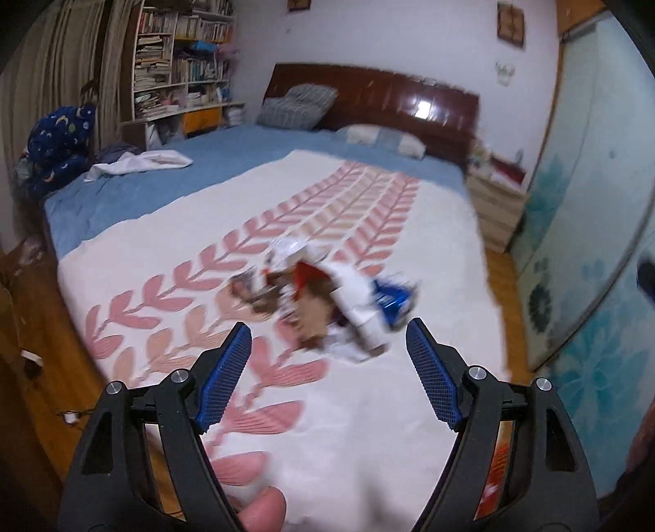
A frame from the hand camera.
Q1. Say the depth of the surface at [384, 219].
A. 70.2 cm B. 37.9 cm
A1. A

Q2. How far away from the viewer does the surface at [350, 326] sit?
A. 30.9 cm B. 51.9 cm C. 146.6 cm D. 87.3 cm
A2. A

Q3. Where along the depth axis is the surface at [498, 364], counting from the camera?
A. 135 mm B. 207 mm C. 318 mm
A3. C

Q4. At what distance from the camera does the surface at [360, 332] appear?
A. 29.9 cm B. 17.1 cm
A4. A

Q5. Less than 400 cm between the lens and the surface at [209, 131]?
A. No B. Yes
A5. B

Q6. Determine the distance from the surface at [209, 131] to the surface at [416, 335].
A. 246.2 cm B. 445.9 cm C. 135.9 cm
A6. A

